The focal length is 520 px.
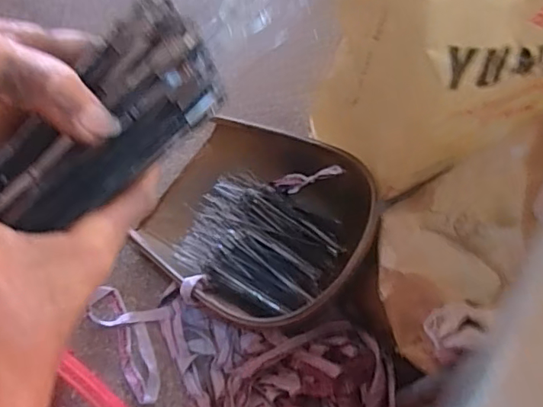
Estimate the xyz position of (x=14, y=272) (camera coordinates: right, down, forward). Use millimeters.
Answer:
(-112, 30, 221)

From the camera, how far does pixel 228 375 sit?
2.599 ft

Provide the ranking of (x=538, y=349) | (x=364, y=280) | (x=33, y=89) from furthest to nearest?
(x=364, y=280) > (x=538, y=349) > (x=33, y=89)

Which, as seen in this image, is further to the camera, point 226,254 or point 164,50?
point 226,254

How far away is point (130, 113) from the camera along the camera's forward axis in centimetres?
23.5

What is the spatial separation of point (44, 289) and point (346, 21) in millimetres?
643

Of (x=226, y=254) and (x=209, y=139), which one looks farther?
(x=209, y=139)

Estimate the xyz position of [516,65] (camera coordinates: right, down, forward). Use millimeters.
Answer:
(255, -143, 554)

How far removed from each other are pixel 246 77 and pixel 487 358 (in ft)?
3.064

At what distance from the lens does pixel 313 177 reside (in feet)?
3.008

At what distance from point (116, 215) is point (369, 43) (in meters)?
0.549

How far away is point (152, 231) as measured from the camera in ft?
2.987

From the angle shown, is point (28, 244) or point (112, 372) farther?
point (112, 372)

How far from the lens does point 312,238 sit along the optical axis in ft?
2.909

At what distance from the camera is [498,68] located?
558 millimetres

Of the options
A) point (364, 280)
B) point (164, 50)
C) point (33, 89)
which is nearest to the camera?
point (33, 89)

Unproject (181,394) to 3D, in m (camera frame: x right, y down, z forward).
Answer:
(-0.140, 0.296, 0.792)

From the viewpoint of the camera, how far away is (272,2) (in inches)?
48.80

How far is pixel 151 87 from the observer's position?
232 millimetres

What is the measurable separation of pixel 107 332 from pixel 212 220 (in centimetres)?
25.1

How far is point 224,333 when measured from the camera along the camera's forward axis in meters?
0.808

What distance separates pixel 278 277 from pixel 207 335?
0.149 m

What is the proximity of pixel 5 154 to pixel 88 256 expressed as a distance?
2.36 inches
